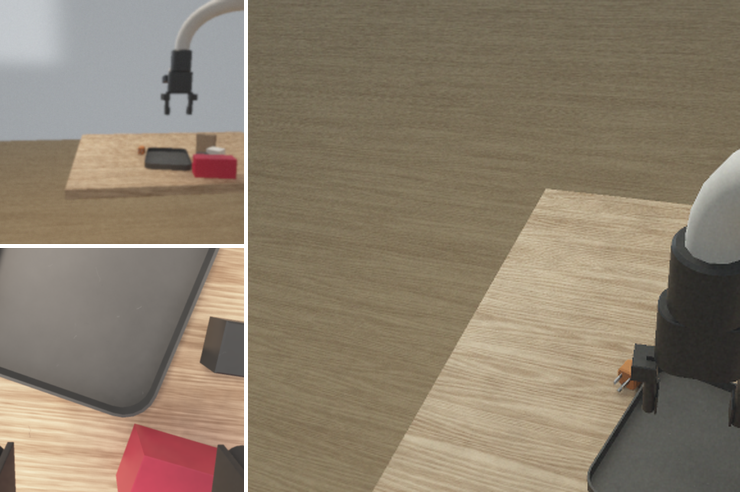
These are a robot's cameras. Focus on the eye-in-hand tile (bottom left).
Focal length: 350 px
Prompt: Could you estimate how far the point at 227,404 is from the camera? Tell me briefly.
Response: About 11.8 in from the camera.

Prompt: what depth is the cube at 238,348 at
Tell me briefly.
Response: Depth: 9.8 in.

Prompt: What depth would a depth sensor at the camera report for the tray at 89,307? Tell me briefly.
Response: The tray at 89,307 sits about 10.6 in away.

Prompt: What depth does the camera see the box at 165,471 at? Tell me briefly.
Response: 9.6 in, roughly.

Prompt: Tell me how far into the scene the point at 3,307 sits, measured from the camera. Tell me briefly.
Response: The camera is 10.3 in from the point at 3,307.

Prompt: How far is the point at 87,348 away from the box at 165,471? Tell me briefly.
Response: Around 4.3 in, point to point.

